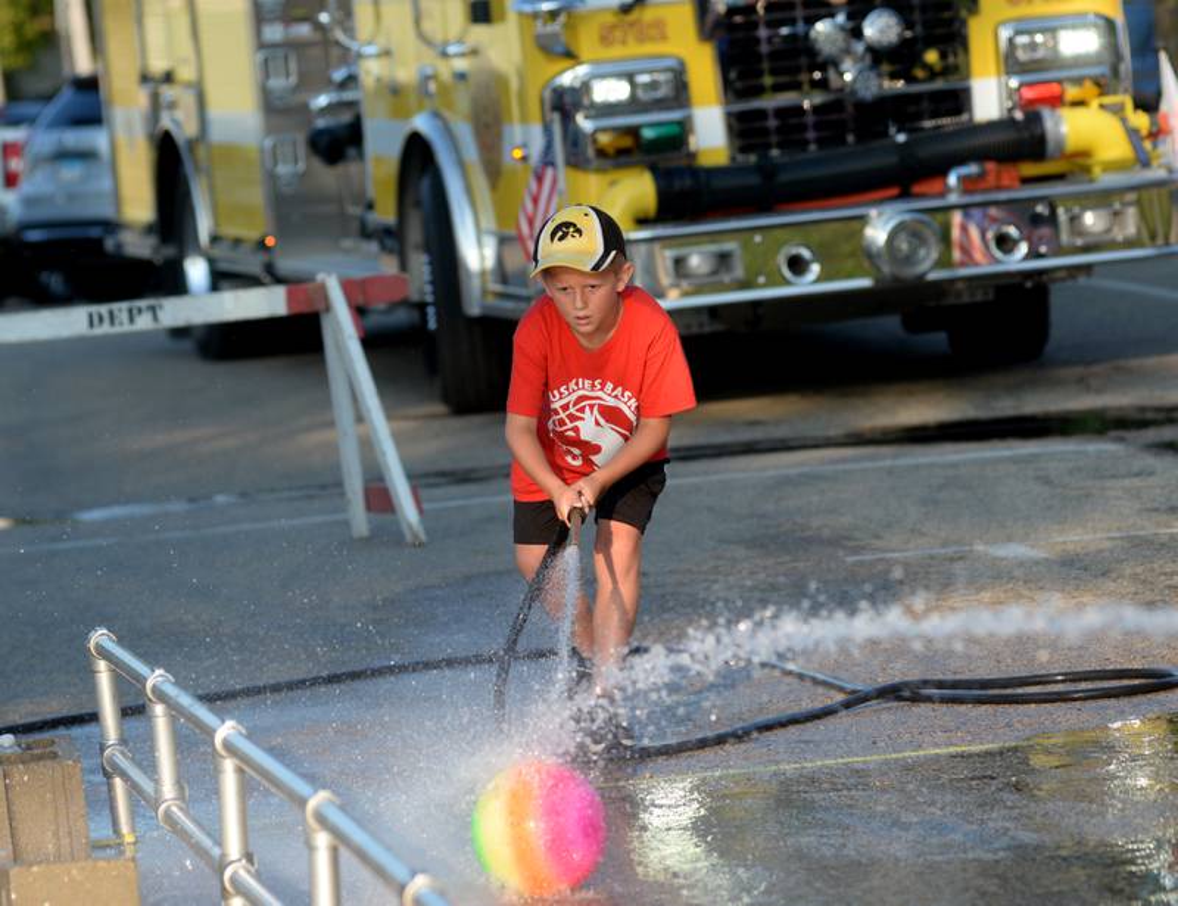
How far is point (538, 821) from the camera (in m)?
10.262
